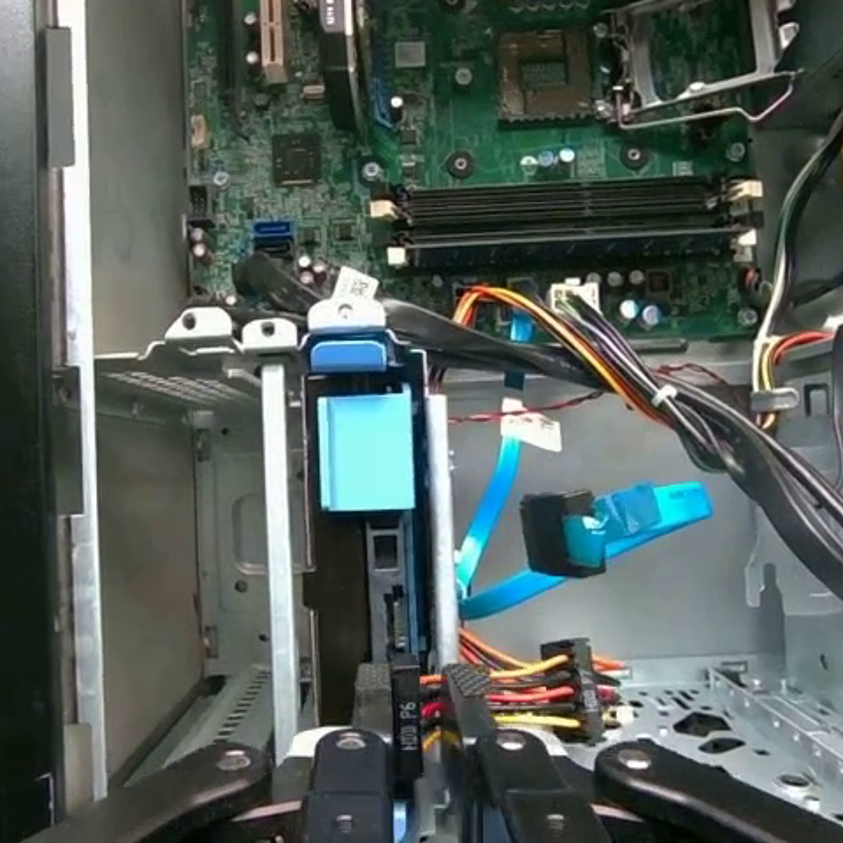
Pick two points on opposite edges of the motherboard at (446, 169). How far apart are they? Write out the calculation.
Actual span ≈ 24.5 cm
Endpoints: (187, 169), (752, 169)
Span in pixels = 752 - 187 = 565 px
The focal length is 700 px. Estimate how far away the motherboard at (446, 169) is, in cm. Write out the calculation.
Distance from the camera = focal length · actual span / span in pixels = 700 · 24.5 / 565 = 30.4 cm
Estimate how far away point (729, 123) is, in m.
0.29
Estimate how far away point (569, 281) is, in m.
0.28
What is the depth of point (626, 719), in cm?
26.9
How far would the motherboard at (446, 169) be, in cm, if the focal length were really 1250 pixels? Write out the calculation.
Distance from the camera = focal length · actual span / span in pixels = 1250 · 24.5 / 565 = 54.2 cm
